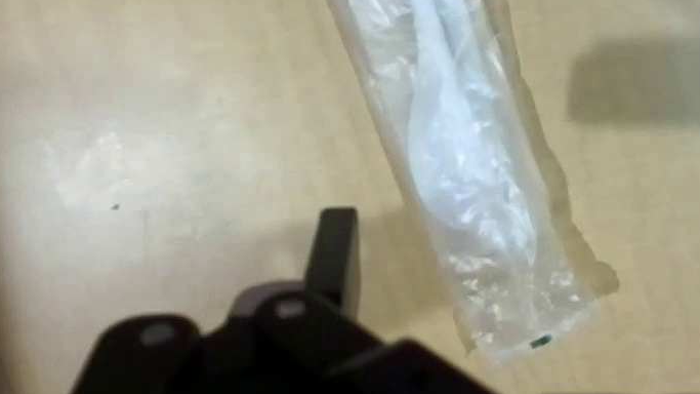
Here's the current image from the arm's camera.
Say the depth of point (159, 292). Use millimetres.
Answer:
Approximately 300 mm
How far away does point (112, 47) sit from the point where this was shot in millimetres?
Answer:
Approximately 281 mm
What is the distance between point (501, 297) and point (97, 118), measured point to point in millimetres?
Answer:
Approximately 163 mm
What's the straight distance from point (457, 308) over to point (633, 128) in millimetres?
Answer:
Approximately 92 mm
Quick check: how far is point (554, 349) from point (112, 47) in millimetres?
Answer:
Approximately 198 mm
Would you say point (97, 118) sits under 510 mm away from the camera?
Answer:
Yes
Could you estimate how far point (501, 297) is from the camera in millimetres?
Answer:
Approximately 272 mm
